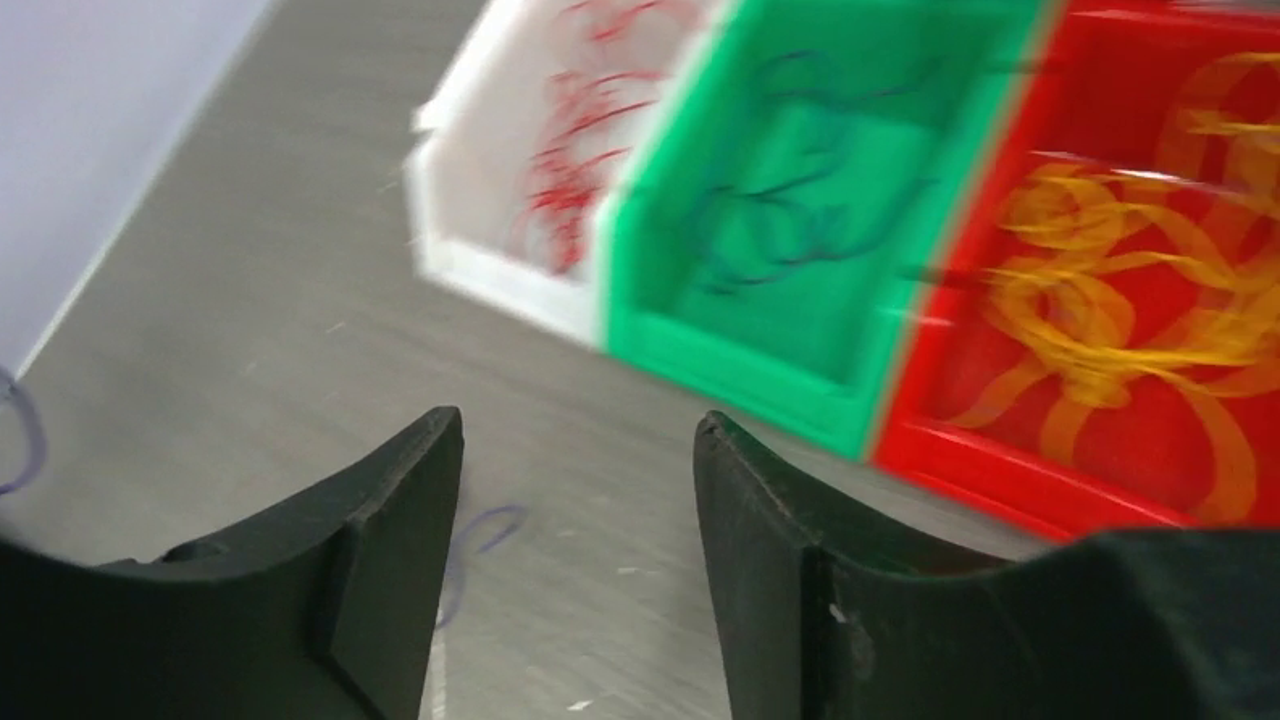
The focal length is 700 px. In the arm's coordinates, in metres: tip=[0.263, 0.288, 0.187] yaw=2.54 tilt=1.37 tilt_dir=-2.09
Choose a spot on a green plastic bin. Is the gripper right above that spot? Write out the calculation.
Green plastic bin: at (798, 194)
Going straight down, the gripper lands at: (732, 560)
Error right in the picture ~ 0.051 m
Error up in the picture ~ 0.170 m
Picture right, in the arm's axes = (cos(yaw), sin(yaw)) = (cos(2.54), sin(2.54)) = (-0.824, 0.566)
Picture up, in the arm's axes = (-sin(yaw), cos(yaw)) = (-0.566, -0.824)
Move = error right * picture right + error up * picture up = 0.051 * (-0.824, 0.566) + 0.170 * (-0.566, -0.824) = (-0.138, -0.111) m
New position = tip + move = (0.263, 0.288) + (-0.138, -0.111) = (0.125, 0.177) m
Length of the move = sqrt((-0.138)**2 + (-0.111)**2) = 0.177 m
Lined up (within 0.02 m)? 0.177 >= 0.02, so no
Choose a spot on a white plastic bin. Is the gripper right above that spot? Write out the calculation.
White plastic bin: at (468, 162)
Going straight down, the gripper lands at: (732, 560)
Error right in the picture ~ -0.106 m
Error up in the picture ~ 0.197 m
Picture right, in the arm's axes = (cos(yaw), sin(yaw)) = (cos(2.54), sin(2.54)) = (-0.824, 0.566)
Picture up, in the arm's axes = (-sin(yaw), cos(yaw)) = (-0.566, -0.824)
Move = error right * picture right + error up * picture up = -0.106 * (-0.824, 0.566) + 0.197 * (-0.566, -0.824) = (-0.024, -0.222) m
New position = tip + move = (0.263, 0.288) + (-0.024, -0.222) = (0.239, 0.066) m
Length of the move = sqrt((-0.024)**2 + (-0.222)**2) = 0.223 m
Lined up (within 0.02 m)? 0.223 >= 0.02, so no
